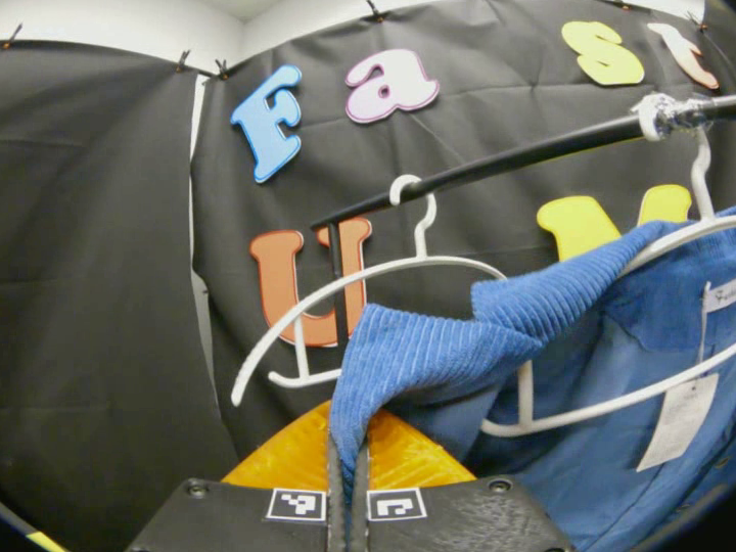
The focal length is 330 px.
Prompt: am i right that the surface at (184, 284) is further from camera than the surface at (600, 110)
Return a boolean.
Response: True

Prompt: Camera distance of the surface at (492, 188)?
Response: Looks like 54.2 cm.

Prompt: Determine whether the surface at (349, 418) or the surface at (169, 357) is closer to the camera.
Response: The closer one is the surface at (349, 418).

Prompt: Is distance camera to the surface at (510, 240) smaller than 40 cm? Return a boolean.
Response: False

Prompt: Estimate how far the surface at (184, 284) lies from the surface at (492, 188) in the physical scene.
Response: They're about 70.0 cm apart.

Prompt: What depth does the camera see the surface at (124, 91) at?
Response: Roughly 54.1 cm.

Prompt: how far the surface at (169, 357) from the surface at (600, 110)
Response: Somewhere around 107.7 cm.

